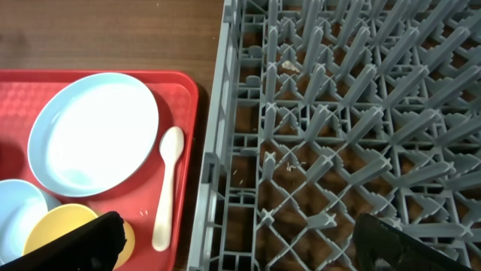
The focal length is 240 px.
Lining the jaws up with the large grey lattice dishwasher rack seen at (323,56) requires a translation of 121 millimetres right and 28 millimetres up.
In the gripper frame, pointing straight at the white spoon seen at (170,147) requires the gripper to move down.
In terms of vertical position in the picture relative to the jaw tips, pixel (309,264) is further down.
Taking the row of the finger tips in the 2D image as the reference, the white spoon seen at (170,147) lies above it.
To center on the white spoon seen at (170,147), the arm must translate left.
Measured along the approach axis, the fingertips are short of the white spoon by 217 millimetres.
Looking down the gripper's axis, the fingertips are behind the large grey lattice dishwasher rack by 294 millimetres.
